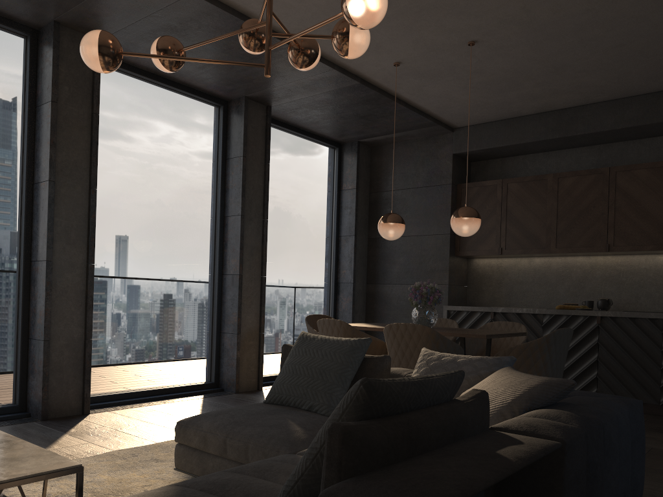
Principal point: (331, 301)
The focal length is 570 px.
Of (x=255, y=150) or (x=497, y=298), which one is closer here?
(x=255, y=150)

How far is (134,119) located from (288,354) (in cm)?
299

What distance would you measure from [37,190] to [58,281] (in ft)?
2.36

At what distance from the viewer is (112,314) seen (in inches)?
198

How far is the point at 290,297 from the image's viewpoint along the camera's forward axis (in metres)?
6.79

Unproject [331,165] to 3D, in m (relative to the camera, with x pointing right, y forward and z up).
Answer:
(0.00, 7.32, 1.73)

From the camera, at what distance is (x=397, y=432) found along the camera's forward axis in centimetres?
142

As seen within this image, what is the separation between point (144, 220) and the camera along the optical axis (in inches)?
207

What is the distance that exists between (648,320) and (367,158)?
12.7 ft

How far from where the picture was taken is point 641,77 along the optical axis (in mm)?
5109

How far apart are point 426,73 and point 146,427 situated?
3.85 metres

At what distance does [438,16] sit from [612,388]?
149 inches

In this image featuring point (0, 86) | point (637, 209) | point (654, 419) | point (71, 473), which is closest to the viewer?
point (71, 473)

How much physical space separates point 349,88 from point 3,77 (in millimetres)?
2918

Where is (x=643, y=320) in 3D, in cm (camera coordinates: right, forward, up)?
(294, 540, -18)

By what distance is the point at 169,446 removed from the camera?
3.59m

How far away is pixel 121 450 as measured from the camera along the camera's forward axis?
11.3ft

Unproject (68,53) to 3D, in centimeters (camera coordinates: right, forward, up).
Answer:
(-202, 441, 191)

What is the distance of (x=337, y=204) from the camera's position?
7.37 m

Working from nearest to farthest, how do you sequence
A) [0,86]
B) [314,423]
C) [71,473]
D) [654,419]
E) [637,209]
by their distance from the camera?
1. [71,473]
2. [314,423]
3. [0,86]
4. [654,419]
5. [637,209]

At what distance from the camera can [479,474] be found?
1.34 metres

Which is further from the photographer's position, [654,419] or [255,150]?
[255,150]

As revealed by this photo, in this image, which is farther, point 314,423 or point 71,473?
point 314,423
